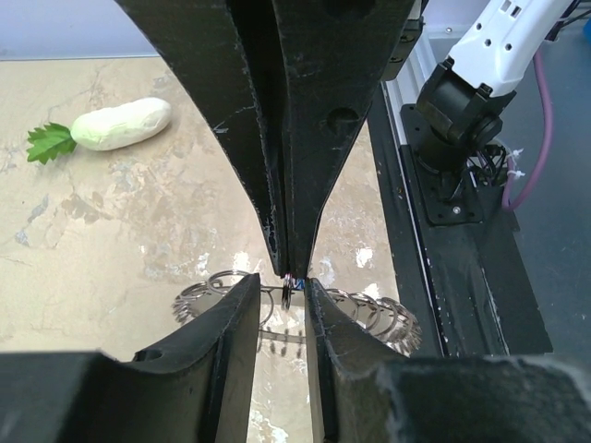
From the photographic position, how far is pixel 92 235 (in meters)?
0.440

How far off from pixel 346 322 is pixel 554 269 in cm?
43.2

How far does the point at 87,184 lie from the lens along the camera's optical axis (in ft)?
1.557

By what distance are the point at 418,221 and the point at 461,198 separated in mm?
64

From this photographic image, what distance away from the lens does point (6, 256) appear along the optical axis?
426 mm

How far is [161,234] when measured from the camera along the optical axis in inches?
17.40

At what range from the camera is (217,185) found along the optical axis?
476 millimetres

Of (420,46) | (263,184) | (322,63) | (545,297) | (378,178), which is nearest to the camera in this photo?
(322,63)

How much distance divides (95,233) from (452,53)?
0.452 meters

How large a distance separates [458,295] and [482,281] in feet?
0.115

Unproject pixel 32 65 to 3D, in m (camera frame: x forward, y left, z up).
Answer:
(0.580, 0.438, 0.258)

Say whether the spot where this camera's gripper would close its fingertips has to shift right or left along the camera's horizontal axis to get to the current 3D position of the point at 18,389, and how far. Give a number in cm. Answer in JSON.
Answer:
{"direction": "left", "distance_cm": 1.7}

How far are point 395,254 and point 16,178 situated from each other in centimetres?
50.8

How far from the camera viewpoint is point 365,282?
1.370 ft

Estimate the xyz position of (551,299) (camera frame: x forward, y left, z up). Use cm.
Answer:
(40.2, -28.3, -8.5)

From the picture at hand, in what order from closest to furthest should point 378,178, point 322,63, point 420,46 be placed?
point 322,63, point 378,178, point 420,46

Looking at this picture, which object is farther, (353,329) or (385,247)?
(385,247)

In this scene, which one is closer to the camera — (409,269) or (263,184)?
(263,184)

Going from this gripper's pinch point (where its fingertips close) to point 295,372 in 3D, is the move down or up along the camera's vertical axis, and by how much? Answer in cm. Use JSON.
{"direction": "down", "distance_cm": 12.9}

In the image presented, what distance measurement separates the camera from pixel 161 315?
1.302ft

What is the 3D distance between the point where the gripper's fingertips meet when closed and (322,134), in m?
0.076

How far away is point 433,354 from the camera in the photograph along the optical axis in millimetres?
382

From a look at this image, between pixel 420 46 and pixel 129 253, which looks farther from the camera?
pixel 420 46

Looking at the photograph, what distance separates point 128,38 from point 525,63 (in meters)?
0.608

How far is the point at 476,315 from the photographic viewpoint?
1.298ft

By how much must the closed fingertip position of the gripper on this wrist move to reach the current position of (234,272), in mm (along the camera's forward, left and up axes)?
(272, 70, -32)

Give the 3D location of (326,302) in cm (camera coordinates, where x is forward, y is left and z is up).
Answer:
(11.2, -0.8, -2.4)
